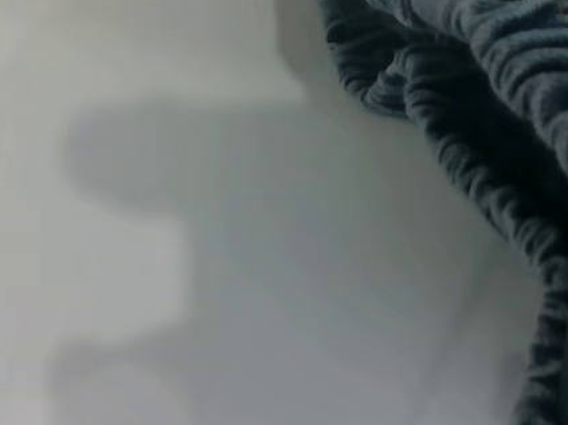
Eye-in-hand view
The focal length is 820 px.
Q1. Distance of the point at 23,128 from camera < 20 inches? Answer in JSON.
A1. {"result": true}

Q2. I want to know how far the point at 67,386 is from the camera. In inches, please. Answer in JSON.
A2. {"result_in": 9.4}

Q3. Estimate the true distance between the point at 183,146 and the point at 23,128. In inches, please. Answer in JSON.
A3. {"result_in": 1.7}

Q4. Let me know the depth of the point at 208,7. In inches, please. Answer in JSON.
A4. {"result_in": 9.4}

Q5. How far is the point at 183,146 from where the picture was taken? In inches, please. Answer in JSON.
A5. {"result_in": 9.4}

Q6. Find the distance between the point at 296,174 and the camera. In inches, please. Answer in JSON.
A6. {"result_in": 9.5}

